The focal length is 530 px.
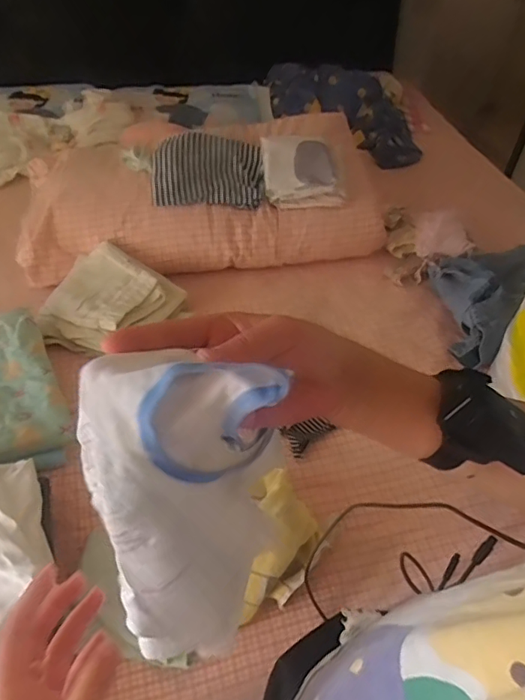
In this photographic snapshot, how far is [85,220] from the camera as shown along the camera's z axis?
1.204 meters

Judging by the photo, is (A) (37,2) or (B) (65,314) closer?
(B) (65,314)

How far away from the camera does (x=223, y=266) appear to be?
125.8cm

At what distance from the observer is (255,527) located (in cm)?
42.3

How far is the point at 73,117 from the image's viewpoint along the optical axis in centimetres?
160.1

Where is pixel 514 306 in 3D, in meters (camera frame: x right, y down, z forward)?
(0.541, -0.093, 1.138)

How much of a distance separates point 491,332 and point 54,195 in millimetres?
997

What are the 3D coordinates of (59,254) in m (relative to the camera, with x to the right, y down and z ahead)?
(-0.460, -0.217, 1.201)

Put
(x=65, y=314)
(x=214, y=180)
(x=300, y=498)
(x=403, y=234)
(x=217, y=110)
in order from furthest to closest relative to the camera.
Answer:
(x=217, y=110) → (x=403, y=234) → (x=214, y=180) → (x=65, y=314) → (x=300, y=498)

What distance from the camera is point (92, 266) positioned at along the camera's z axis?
1.197 m

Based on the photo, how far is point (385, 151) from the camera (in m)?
1.715

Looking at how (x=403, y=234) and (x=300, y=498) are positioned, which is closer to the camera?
(x=300, y=498)

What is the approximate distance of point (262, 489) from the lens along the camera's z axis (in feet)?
2.854

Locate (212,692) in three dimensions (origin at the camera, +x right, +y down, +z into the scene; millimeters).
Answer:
(-68, 468, 723)

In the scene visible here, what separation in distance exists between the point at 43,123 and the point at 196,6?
2.354 feet

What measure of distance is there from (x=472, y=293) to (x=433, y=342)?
0.137 meters

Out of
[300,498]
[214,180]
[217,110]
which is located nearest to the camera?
[300,498]

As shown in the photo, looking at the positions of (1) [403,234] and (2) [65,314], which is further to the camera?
(1) [403,234]

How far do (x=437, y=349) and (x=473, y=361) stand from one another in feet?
0.292

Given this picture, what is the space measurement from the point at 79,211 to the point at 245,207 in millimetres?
378

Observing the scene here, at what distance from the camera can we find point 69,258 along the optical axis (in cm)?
120.7

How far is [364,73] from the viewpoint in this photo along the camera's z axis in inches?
75.95

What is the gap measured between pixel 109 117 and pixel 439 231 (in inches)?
40.17
